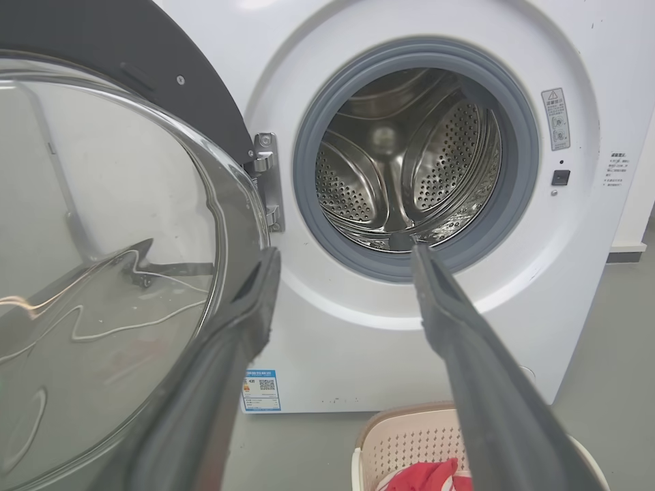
Looking through the camera, the spot at column 266, row 127 is about 44 centimetres away.
Looking through the camera, the spot at column 65, row 266 is about 26 centimetres away.
Looking through the camera, the spot at column 288, row 321 is about 56 centimetres away.
Looking through the camera, the spot at column 170, row 185 is about 30 centimetres away.
Looking through the camera, the spot at column 596, row 228 is about 46 centimetres away.
Looking through the camera, the spot at column 35, row 39 is about 21 centimetres away.
